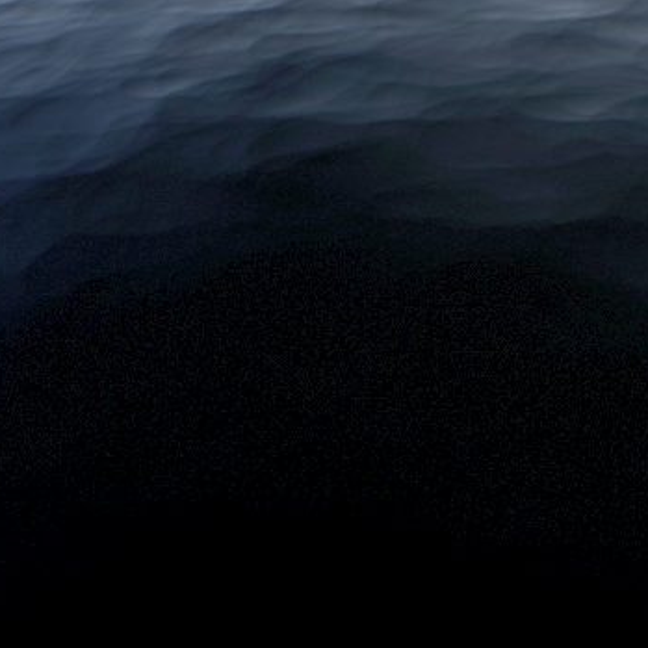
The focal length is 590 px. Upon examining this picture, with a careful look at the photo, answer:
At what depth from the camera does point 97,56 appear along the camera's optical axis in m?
37.3

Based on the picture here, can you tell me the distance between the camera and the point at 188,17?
134ft

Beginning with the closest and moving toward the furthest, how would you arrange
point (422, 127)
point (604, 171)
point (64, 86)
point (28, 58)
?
point (604, 171) < point (422, 127) < point (64, 86) < point (28, 58)

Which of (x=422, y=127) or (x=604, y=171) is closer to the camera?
(x=604, y=171)

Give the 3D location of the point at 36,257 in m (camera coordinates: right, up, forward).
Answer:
(-10.15, 2.17, 22.53)

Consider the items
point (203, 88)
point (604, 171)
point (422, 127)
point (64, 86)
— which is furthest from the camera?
point (64, 86)

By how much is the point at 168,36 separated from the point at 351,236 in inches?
952

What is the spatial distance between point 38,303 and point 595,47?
28689mm

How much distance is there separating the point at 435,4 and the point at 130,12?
19.7 metres

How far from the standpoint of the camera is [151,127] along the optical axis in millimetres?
29614

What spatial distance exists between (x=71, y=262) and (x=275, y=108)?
12.8m

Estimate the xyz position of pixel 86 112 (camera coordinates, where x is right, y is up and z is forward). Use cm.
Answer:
(-1141, 997, 3173)

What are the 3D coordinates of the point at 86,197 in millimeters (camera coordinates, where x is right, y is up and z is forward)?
(-9343, 4778, 25414)

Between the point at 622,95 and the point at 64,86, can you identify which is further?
the point at 64,86

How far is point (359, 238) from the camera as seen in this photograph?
839 inches

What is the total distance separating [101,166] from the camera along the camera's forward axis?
1074 inches

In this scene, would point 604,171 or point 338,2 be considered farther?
point 338,2

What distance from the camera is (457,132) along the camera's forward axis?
26.3 metres

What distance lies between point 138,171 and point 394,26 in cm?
1845

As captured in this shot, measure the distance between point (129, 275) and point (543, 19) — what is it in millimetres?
27646

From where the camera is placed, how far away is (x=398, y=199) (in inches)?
901

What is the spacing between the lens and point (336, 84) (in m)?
31.2

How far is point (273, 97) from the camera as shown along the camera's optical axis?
30.8 meters
